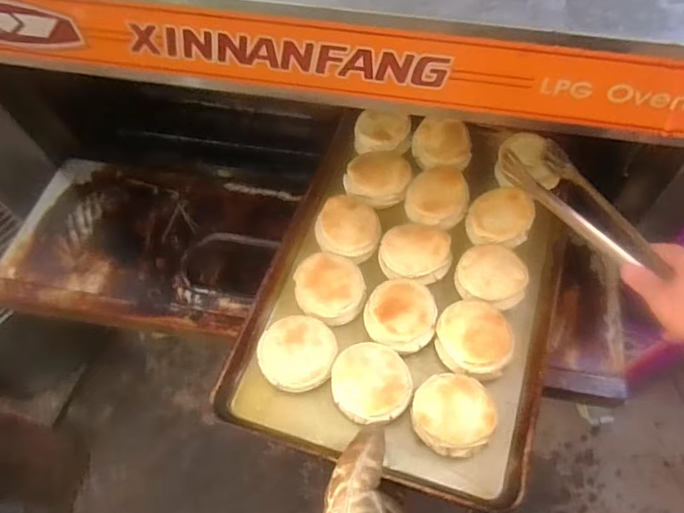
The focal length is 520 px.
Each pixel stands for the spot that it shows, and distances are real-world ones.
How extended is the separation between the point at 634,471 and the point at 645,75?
1.368 metres

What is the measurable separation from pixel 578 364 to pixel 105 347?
4.527 feet

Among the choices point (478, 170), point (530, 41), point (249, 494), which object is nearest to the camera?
point (530, 41)

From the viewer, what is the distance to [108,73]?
24.64 inches

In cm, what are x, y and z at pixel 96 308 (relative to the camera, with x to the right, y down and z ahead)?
(-37.1, 7.9, 81.9)

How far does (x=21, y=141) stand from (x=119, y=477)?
1.074 metres

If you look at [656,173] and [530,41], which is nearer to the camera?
[530,41]

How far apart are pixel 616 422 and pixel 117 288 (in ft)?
4.659

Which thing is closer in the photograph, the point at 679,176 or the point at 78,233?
the point at 679,176

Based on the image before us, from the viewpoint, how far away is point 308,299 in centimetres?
74.6

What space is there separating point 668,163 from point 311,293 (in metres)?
0.551

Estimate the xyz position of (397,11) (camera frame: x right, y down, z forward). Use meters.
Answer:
(0.054, -0.234, 0.492)

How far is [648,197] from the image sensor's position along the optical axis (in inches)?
30.37

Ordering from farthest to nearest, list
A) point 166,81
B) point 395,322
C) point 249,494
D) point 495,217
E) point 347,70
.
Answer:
1. point 249,494
2. point 495,217
3. point 395,322
4. point 166,81
5. point 347,70

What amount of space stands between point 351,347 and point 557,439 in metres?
1.101

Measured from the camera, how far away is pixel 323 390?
2.355 feet

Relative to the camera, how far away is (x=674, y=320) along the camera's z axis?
0.471 m

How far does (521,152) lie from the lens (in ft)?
2.680

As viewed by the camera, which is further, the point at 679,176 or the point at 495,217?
the point at 495,217

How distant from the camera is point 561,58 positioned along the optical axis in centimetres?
47.9

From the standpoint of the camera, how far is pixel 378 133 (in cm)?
87.4

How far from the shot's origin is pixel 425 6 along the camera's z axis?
49.0 centimetres

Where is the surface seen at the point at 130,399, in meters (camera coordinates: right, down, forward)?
(-0.632, 0.434, 1.619)
